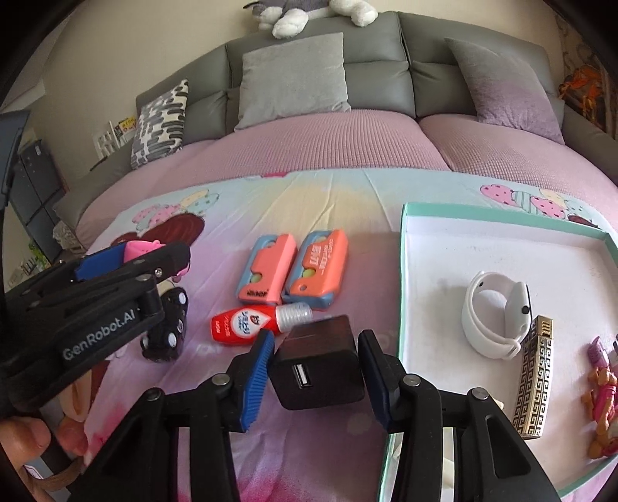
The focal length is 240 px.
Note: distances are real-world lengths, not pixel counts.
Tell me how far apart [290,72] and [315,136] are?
15.64 inches

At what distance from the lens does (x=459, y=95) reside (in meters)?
0.53

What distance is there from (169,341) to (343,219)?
7.69 inches

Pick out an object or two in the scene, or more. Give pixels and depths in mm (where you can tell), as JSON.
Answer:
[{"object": "patterned lighter", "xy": [534, 380]}, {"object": "black charger", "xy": [317, 366], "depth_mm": 97}, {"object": "tray", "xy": [406, 270]}]

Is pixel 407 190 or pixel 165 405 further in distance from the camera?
pixel 407 190

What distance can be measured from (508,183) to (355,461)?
1.257 feet

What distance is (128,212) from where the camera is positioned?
1.345 ft

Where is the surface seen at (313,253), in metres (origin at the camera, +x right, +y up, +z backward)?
(0.000, 0.015, -0.188)

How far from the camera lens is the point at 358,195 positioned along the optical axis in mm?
261

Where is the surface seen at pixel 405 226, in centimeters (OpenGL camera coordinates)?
(7.5, 3.8, -18.1)

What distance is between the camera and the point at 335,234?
0.20 meters

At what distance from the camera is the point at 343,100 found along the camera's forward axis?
0.62m

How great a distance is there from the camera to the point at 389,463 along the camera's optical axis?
77mm

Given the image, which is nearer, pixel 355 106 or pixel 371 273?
pixel 371 273

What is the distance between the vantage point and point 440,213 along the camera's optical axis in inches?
7.13

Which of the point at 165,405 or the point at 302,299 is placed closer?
the point at 165,405

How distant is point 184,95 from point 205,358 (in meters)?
1.18

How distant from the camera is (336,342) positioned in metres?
0.10
